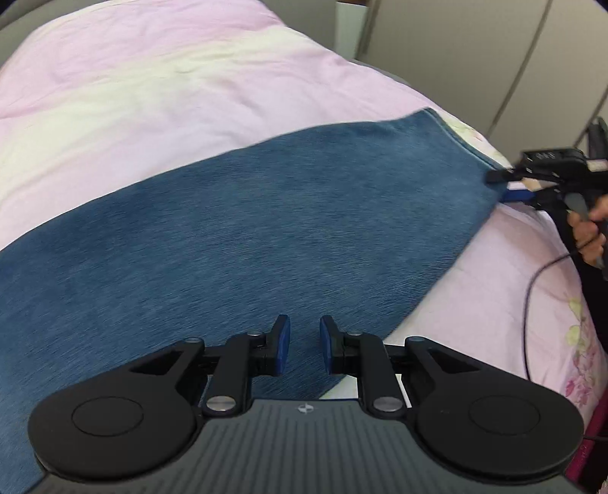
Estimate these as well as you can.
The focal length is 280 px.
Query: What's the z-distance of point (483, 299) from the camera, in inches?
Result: 9.7 in from the camera.
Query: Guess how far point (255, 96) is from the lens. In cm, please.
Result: Around 41.4 cm.
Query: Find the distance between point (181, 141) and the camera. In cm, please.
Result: Somewhere near 32.6 cm.
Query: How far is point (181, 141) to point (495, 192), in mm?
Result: My estimate is 427 mm.
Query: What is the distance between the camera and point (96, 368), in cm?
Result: Around 15.1 cm.
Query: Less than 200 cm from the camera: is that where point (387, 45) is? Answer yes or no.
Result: Yes.
